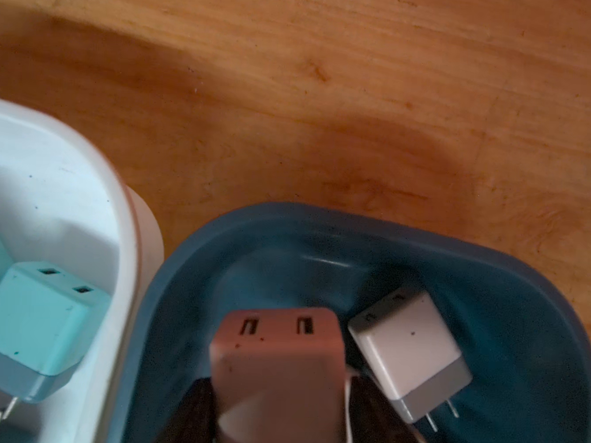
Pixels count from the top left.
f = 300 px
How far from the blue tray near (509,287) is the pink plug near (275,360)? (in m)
0.095 metres.
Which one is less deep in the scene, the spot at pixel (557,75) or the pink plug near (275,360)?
The pink plug near (275,360).
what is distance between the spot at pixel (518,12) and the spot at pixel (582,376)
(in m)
0.198 metres.
